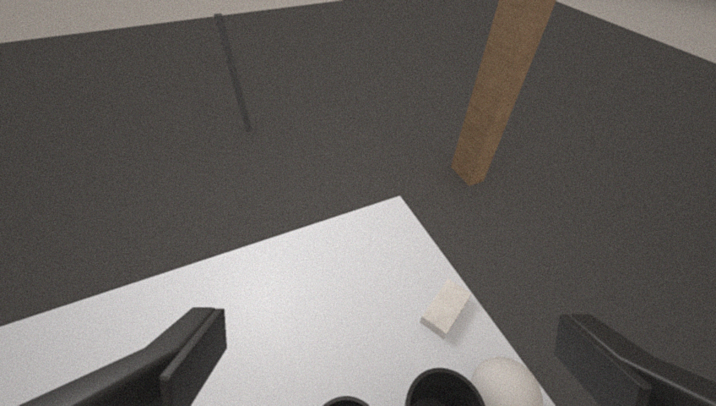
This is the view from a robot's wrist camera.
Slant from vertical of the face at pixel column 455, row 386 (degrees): 4 degrees
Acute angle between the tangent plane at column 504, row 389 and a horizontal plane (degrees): 23 degrees
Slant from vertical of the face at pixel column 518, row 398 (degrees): 68 degrees
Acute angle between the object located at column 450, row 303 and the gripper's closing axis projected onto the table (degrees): 52 degrees
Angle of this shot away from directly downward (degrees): 43 degrees
